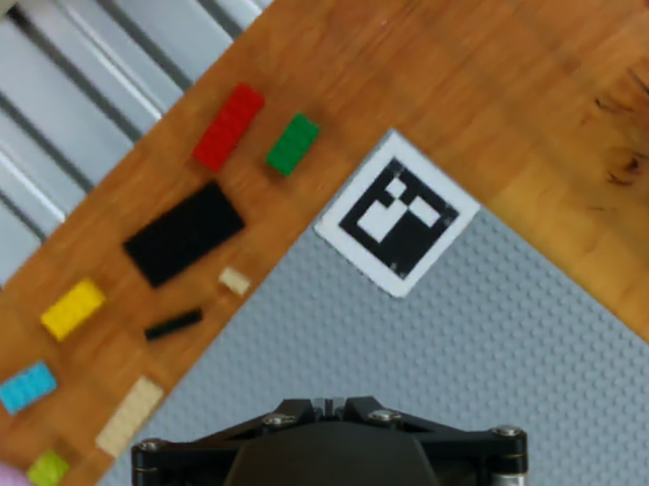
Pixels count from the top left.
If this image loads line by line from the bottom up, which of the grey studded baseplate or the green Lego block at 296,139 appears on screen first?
the grey studded baseplate
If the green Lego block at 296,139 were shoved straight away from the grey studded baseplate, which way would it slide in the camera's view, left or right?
left
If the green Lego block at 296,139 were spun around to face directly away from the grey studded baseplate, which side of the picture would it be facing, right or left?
left
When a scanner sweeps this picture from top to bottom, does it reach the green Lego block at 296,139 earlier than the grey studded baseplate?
yes
